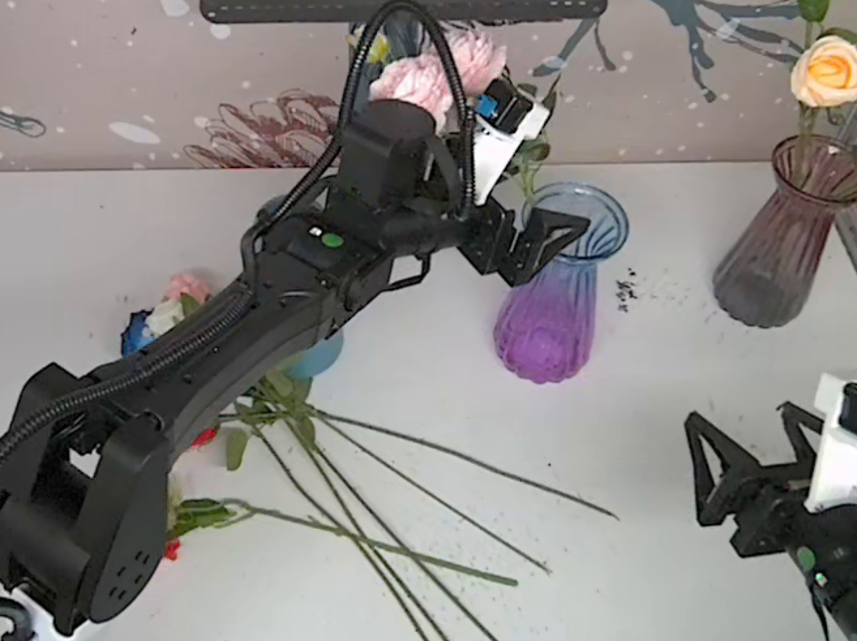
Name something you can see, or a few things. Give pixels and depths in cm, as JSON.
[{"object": "mauve glass vase", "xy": [763, 278], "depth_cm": 106.2}]
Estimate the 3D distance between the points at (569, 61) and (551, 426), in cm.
46.6
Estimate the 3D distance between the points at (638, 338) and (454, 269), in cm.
40.1
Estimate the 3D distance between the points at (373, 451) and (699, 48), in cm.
63.7
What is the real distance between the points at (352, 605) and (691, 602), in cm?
30.7
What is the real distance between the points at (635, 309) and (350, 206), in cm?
54.1
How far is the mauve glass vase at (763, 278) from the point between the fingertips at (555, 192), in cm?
37.5
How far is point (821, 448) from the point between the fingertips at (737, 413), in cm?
10.7
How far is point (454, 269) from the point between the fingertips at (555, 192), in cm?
12.2
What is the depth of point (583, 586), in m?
0.89
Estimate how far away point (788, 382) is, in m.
1.06
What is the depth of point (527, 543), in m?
0.92
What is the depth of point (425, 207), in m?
0.74
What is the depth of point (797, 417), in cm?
71.7
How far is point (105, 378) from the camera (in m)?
0.55
